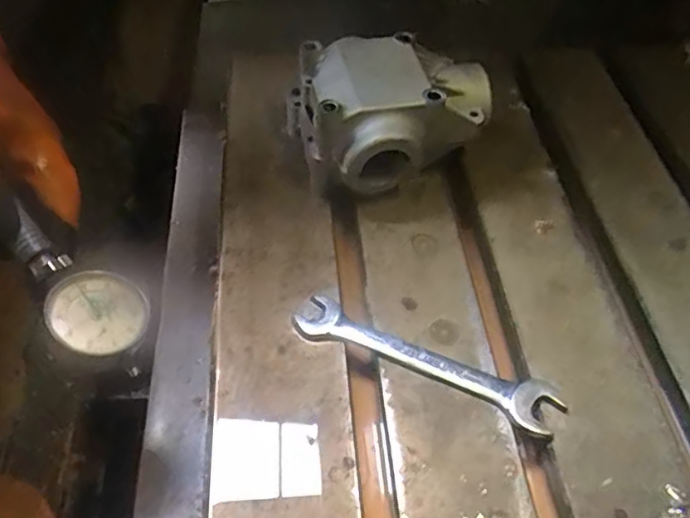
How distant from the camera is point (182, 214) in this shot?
575mm

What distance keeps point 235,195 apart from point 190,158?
0.563ft

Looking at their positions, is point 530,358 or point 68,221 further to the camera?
point 530,358

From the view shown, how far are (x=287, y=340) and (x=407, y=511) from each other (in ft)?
0.435

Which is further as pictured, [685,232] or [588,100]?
[588,100]

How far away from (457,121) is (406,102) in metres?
0.050

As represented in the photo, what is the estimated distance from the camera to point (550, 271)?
435mm

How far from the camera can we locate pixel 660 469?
1.162ft

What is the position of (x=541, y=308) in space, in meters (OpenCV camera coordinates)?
(0.139, 0.035, 0.414)

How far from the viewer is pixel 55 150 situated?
344 millimetres

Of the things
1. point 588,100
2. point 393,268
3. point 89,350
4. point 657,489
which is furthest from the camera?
point 588,100

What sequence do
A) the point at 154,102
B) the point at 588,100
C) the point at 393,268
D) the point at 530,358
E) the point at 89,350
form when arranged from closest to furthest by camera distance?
the point at 89,350 → the point at 530,358 → the point at 393,268 → the point at 588,100 → the point at 154,102

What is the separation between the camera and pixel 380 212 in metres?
0.478

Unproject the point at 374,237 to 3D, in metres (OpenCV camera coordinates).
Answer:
(0.023, -0.017, 0.458)

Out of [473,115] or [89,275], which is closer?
[89,275]

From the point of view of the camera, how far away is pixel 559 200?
1.627 feet

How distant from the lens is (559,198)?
0.497 metres

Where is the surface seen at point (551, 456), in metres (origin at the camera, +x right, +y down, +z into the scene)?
(0.126, 0.121, 0.358)

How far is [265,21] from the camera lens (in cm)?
102.3

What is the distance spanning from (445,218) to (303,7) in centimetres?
66.9

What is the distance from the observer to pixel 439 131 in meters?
0.465

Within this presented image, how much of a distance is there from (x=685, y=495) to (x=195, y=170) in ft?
1.662

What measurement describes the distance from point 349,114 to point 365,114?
0.040 feet
